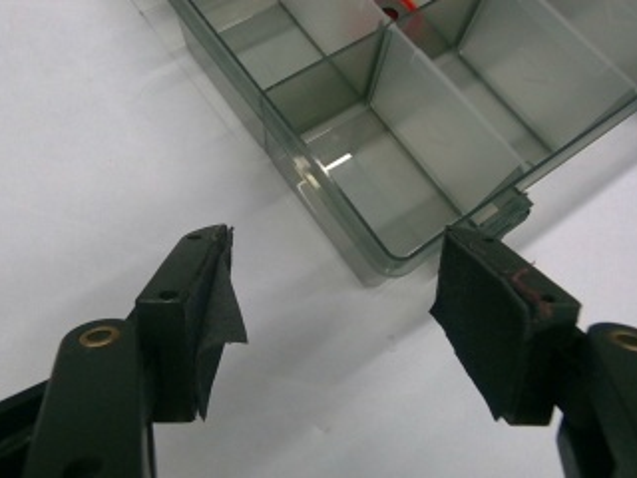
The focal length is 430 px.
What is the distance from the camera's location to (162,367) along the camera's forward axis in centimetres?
7.0

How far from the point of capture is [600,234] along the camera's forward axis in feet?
0.55

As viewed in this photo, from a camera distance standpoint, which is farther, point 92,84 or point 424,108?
point 92,84

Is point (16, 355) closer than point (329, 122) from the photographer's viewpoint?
Yes

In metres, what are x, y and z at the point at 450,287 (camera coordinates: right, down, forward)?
(0.028, 0.010, 0.094)

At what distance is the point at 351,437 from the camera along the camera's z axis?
0.14 meters

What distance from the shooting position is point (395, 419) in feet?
0.46

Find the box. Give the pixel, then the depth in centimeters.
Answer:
(389, 261), 11.4 centimeters

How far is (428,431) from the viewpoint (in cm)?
14.1

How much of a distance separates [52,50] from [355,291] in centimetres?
15.7

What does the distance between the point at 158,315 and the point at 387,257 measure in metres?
0.06

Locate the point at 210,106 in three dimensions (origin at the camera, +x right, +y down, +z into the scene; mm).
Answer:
(-43, -53, 170)

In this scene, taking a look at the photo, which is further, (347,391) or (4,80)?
(4,80)

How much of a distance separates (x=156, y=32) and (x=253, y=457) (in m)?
0.17

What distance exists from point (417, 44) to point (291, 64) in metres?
0.05

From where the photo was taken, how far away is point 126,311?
5.62 inches

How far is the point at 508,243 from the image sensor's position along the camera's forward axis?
0.16m

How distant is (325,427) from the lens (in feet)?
0.45
